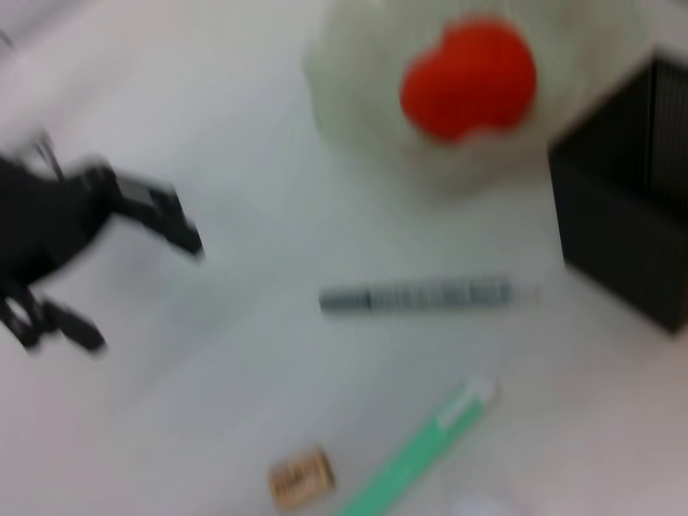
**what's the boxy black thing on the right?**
It looks like an open black box or bin.

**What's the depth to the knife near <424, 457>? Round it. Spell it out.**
thirty-four centimetres

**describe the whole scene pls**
Several items are spread out on a white surface, and the image is quite blurry. A rounded red object rests on something pale green near the top, with an open black container to the right and a dark grey stick in the middle. A green stick with a whitish end and a small tan block are near the bottom, and a black gripper comes in from the left.

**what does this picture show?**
A blurry view of a white surface with a red object on a pale green dish or wrap, a black box, a grey pen-like stick, a green stick and a small tan block, with a black gripper at the left.

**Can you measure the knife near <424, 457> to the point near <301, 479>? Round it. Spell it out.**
seven centimetres

